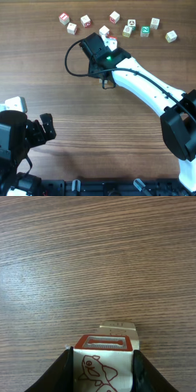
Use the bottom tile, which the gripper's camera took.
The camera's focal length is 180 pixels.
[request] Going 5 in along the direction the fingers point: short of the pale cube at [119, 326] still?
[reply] no
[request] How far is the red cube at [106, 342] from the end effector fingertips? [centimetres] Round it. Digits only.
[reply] 1
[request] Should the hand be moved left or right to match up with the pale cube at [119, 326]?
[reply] right
